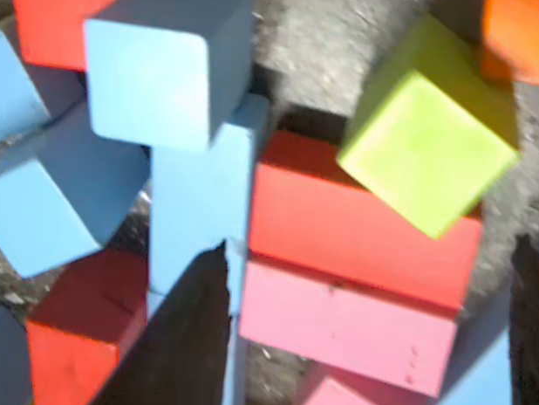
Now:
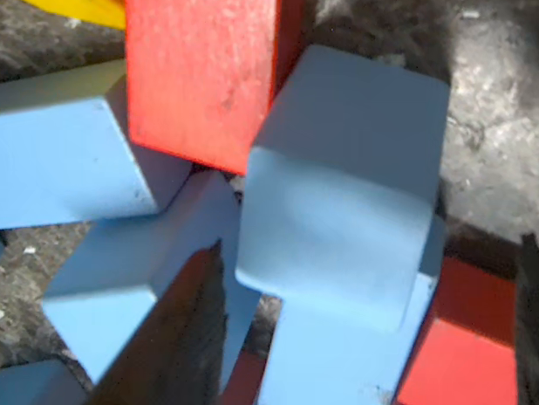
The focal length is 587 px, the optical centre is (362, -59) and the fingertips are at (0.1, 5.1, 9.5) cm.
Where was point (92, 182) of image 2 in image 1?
out of view
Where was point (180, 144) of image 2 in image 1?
[59, 56]
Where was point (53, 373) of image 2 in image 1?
out of view
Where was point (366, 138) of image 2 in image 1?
[172, 11]
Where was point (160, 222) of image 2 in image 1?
[54, 128]
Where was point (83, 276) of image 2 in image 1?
out of view
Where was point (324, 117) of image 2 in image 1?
[147, 4]
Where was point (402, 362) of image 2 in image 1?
[245, 215]
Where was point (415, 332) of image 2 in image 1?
[250, 182]
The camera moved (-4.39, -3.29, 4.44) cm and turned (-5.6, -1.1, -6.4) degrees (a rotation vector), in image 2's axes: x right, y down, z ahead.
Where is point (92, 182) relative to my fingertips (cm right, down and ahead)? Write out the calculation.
Same point in image 1: out of view, so can't triangulate
Estimated depth ≈ 12.5 cm
Right of the camera ≈ -5.7 cm
Down from the camera ≈ 4.8 cm
Offset = (right, down, depth) - fingertips = (-5.7, 4.8, 12.5) - (0.1, 5.1, 9.5) = (-5.8, -0.3, 3.0) cm
If I closed now, would that point be between the fingertips? no
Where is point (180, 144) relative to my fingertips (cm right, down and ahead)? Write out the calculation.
Same point in image 1: (59, 56)
Lens distortion: small
With the camera's turn undone = (59, 56) rotated by (5.6, 1.1, 6.4) degrees = (69, -36)
Disparity in y = -36 - 144 = -180 px
Pixels from centre = -36 - (-59) = 23 px
Depth = (focal length * move down - pixels from centre * move ahead) / disparity = (587 * (-3.29) - 23 * 4.44) / (-180) = (-1931.23 - 102.12) / (-180) = -2033.35 / (-180) = 11.3 cm
Right of the camera ≈ -3.5 cm
Down from the camera ≈ 3.6 cm
Offset = (right, down, depth) - fingertips = (-3.5, 3.6, 11.3) - (0.1, 5.1, 9.5) = (-3.6, -1.5, 1.8) cm
If I closed now, would that point be between the fingertips? no
